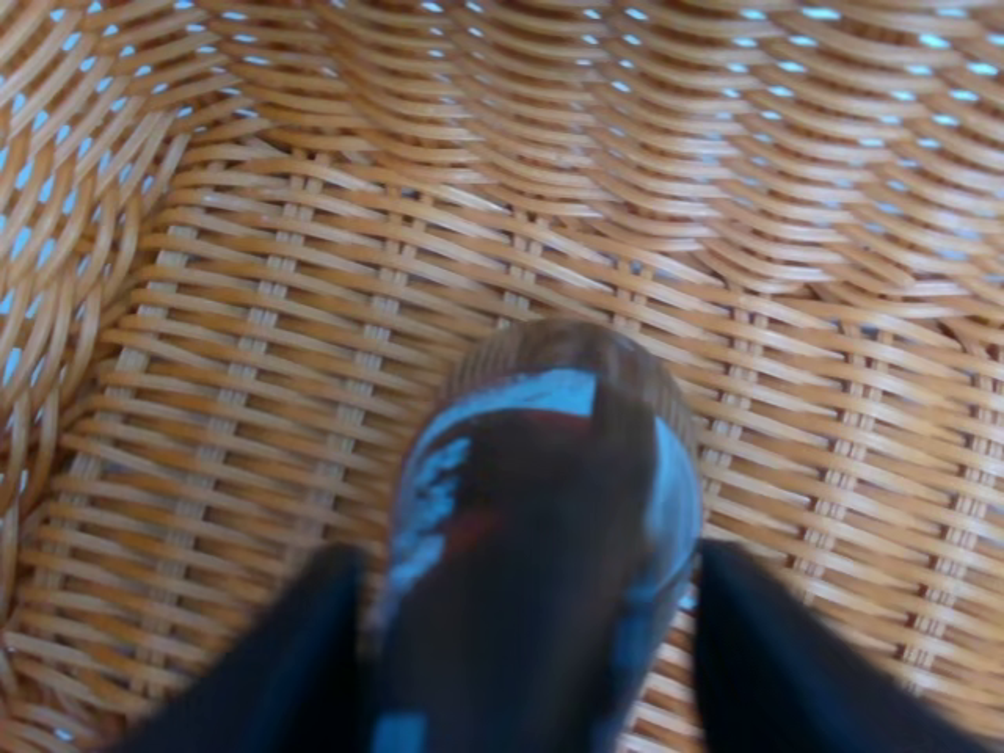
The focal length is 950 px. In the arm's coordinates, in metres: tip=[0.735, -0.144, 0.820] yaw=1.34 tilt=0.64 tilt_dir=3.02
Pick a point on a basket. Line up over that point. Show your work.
Basket: at (273, 204)
Going straight down, the gripper lands at: (535, 613)
Gap right in the image ≈ -0.053 m
Gap up in the image ≈ 0.082 m
Image right, in the arm's axes = (cos(yaw), sin(yaw)) = (cos(1.34), sin(1.34)) = (0.229, 0.973)
Image up, in the arm's axes = (-sin(yaw), cos(yaw)) = (-0.973, 0.229)
Move = gap right × image right + gap up × image up = -0.053 × (0.229, 0.973) + 0.082 × (-0.973, 0.229) = (-0.092, -0.033) m
New position = tip + move = (0.735, -0.144) + (-0.092, -0.033) = (0.643, -0.177) m
Length of the move = √((-0.092)² + (-0.033)²) = 0.098 m
Lined up before the move (within 0.02 m)? 0.098 ≥ 0.02, so no
